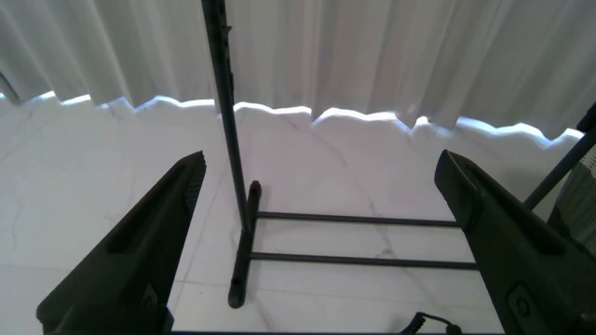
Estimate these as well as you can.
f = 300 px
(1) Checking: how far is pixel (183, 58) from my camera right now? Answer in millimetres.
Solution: approximately 1228 mm
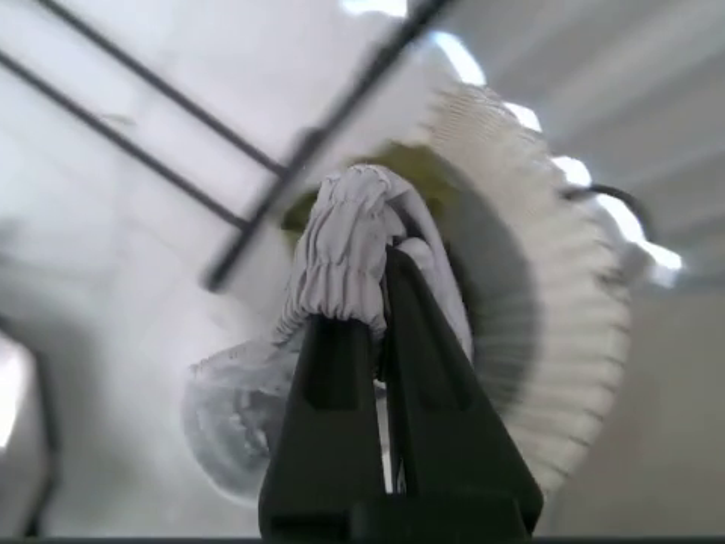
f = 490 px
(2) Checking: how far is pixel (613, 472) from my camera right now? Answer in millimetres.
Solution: approximately 1081 mm
